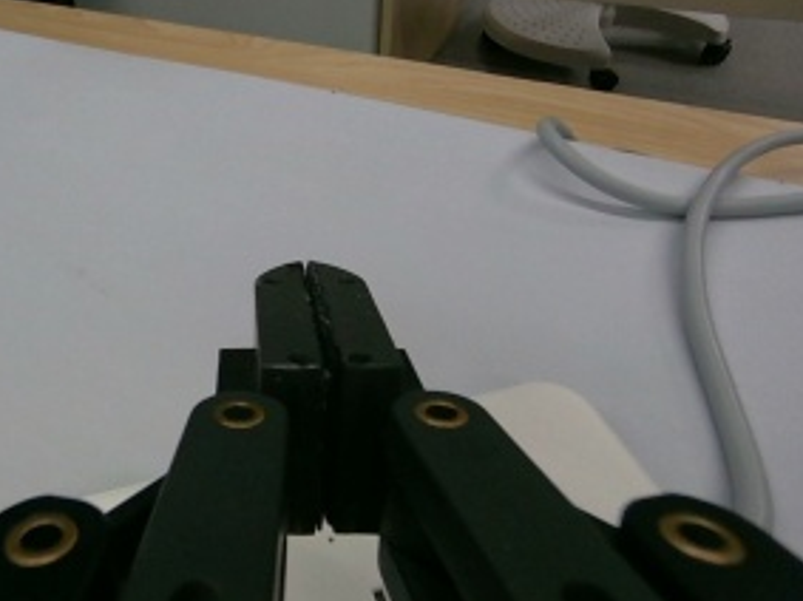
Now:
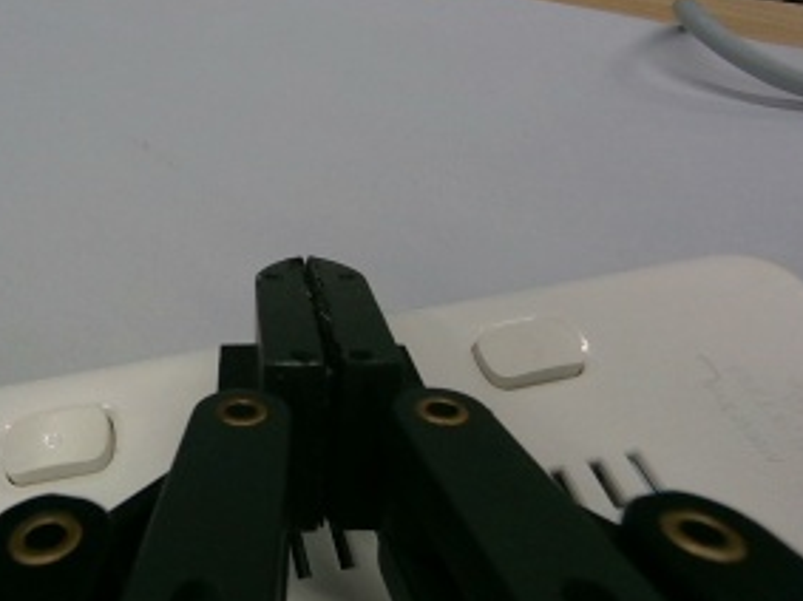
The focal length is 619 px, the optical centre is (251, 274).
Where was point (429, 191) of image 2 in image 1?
hidden
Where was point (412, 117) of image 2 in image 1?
[314, 235]
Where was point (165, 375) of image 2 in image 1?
hidden
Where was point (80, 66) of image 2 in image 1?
[25, 191]
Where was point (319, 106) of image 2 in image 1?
[234, 227]
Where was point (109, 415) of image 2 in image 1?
hidden
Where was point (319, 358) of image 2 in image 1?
on the gripper
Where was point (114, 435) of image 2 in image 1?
hidden
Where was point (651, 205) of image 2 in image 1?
[507, 315]
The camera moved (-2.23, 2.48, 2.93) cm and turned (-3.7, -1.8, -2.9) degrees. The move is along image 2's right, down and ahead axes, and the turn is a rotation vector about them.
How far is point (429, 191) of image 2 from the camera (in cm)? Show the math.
In image 1: hidden, so can't triangulate
Depth by eye ≈ 18.6 cm
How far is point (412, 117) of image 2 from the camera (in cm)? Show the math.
In image 1: (314, 235)
Lens distortion: small
With the camera's turn undone = (314, 235) rotated by (3.7, 1.8, 2.9) degrees = (337, 198)
Parallax in y = 198 − 117 = 81 px
Pixels from centre = 198 − 274 = -76 px
Depth = (focal length × move down − pixels from centre × move ahead) ÷ parallax = (619 × 2.48 − (-76) × 2.93) ÷ 81 = (1535.12 − (-222.68)) ÷ 81 = 1757.8 ÷ 81 = 21.7 cm
